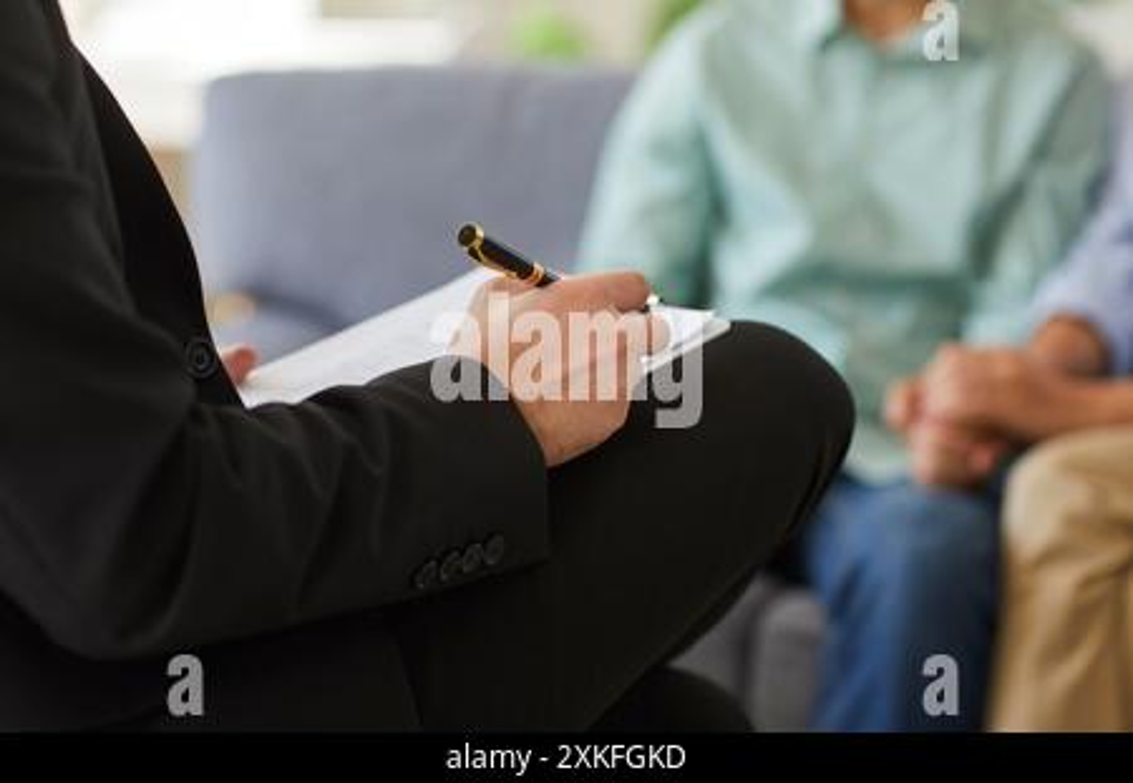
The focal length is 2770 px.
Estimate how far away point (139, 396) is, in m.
1.335
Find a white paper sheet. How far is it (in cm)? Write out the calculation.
Location: (421, 346)
Opposite edges: (240, 391), (723, 321)
Size in pixels = sqrt((723 - 240)^2 + (391 - 321)^2) = 488 px
True size: about 29.9 cm
Depth = focal length * true size / size in pixels = 2770 * 29.9 / 488 = 169.7 cm
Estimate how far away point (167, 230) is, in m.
1.442
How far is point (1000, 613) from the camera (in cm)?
241.4
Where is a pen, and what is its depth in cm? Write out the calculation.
Location: (512, 260)
Opposite edges: (456, 237), (648, 310)
Size in pixels = sqrt((648 - 456)^2 + (310 - 237)^2) = 205 px
True size: about 11.7 cm
Depth = focal length * true size / size in pixels = 2770 * 11.7 / 205 = 158.1 cm
